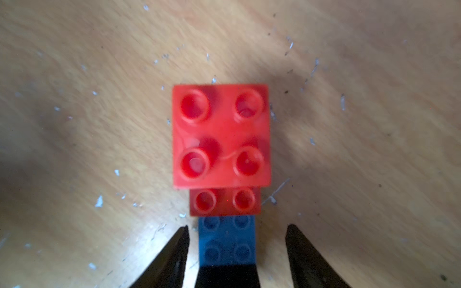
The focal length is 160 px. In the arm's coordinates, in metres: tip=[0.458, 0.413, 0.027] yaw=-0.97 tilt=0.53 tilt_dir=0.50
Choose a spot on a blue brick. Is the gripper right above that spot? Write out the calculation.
Blue brick: at (226, 233)
Where the gripper would land: (233, 234)
Error right in the picture ≈ -0.005 m
Error up in the picture ≈ 0.007 m
Picture right, in the arm's axes = (cos(yaw), sin(yaw)) = (cos(-0.97), sin(-0.97)) = (0.565, -0.825)
Picture up, in the arm's axes = (-sin(yaw), cos(yaw)) = (0.825, 0.565)
Move = error right * picture right + error up * picture up = -0.005 * (0.565, -0.825) + 0.007 * (0.825, 0.565) = (0.003, 0.008) m
Target = tip + move = (0.458, 0.413) + (0.003, 0.008) = (0.461, 0.421) m
Length of the move = sqrt(0.003^2 + 0.008^2) = 0.009 m
Lined up (within 0.02 m)? 0.009 < 0.02, so yes
